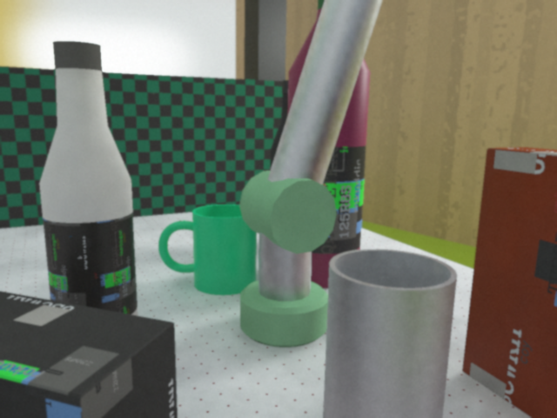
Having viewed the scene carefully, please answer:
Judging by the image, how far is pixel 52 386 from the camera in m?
0.182

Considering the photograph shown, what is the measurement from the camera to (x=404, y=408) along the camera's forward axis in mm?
226

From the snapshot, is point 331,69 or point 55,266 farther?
point 331,69

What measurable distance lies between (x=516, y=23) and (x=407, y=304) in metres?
3.499

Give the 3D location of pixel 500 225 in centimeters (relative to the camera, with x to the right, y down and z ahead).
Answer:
(14.7, 1.1, 30.0)

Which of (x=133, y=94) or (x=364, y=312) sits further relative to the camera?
(x=133, y=94)

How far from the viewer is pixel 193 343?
14.77 inches

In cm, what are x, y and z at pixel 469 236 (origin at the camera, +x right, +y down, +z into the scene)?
(147.9, 21.2, 350.3)

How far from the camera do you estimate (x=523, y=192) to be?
28.3cm

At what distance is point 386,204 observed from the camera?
159.09 inches

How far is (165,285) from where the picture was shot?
500 mm

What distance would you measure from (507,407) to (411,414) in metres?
0.115

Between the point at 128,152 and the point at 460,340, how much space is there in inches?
24.31

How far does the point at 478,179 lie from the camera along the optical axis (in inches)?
133.73

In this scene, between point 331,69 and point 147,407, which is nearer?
point 147,407

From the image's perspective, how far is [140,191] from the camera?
81.2 cm

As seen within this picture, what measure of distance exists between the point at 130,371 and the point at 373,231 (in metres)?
3.799
